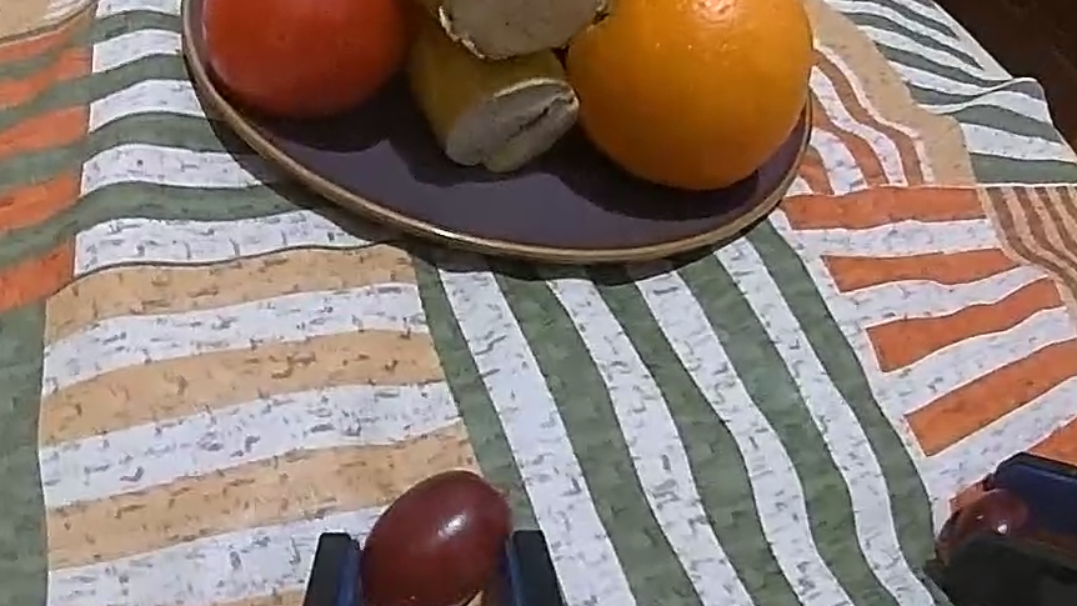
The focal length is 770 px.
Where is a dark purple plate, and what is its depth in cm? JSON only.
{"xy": [375, 161], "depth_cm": 18.6}
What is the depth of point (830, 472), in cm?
15.3
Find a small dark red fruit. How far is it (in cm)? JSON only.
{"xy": [437, 539], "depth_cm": 11.7}
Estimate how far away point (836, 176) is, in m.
0.211
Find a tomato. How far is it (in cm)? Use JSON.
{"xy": [306, 20], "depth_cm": 15.8}
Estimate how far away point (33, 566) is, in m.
0.122
